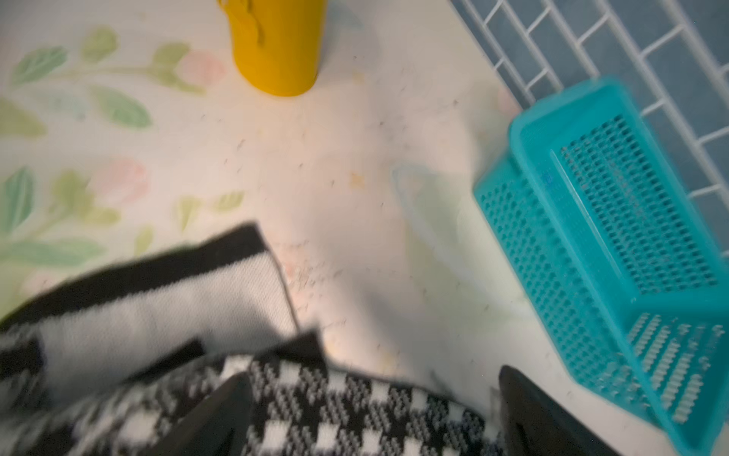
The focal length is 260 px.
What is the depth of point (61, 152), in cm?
21.9
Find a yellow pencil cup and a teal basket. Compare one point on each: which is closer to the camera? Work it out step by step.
Yellow pencil cup: at (277, 29), depth ≈ 22.1 cm
Teal basket: at (598, 227), depth ≈ 40.6 cm
Depths: 22.1 < 40.6
Closer: yellow pencil cup
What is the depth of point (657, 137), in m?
0.35
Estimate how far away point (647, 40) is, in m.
0.32
